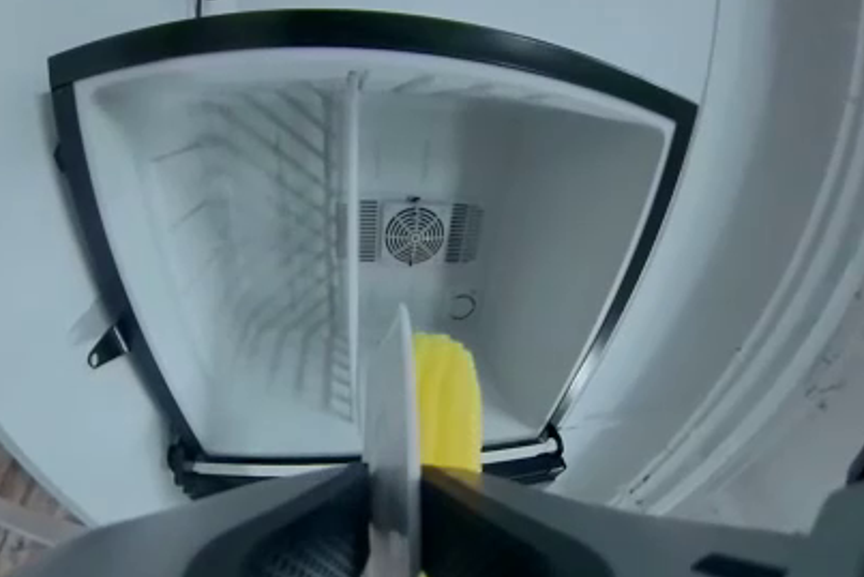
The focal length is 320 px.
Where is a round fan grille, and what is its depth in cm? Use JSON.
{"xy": [414, 234], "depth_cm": 42.0}
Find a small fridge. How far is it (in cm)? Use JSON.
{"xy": [277, 181], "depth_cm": 37.1}
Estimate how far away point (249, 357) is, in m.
0.441
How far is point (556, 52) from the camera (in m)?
0.155
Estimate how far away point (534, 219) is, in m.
0.367
